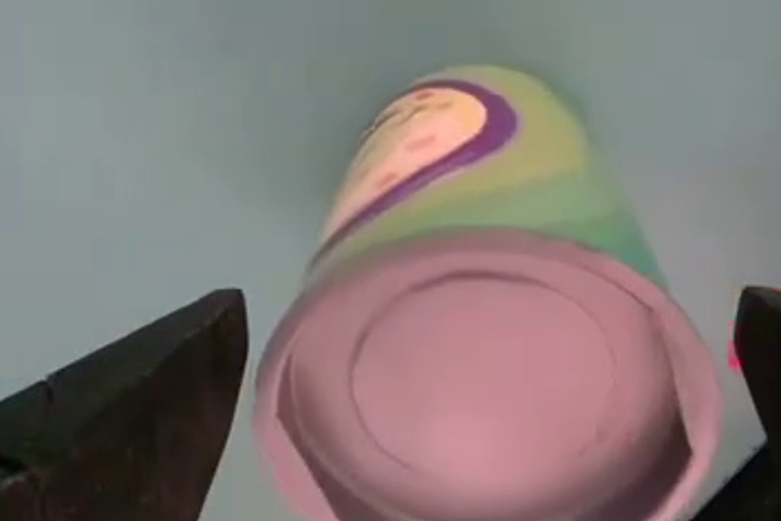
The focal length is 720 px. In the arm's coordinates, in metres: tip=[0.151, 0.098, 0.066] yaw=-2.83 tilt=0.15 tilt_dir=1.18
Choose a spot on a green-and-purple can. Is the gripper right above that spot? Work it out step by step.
Green-and-purple can: pixel (479, 374)
Going straight down, the gripper lands at: (511, 328)
Offset right in the picture ~ -0.004 m
Offset up in the picture ~ -0.003 m
Picture right, in the arm's axes = (cos(yaw), sin(yaw)) = (cos(-2.83), sin(-2.83)) = (-0.952, -0.307)
Picture up, in the arm's axes = (-sin(yaw), cos(yaw)) = (0.307, -0.952)
Move = offset right * picture right + offset up * picture up = -0.004 * (-0.952, -0.307) + (-0.003) * (0.307, -0.952) = (0.003, 0.004) m
Goal = tip + move = (0.151, 0.098) + (0.003, 0.004) = (0.154, 0.102) m
Distance to move = sqrt(0.003**2 + 0.004**2) = 0.005 m
Lined up (within 0.02 m)? 0.005 < 0.02, so yes
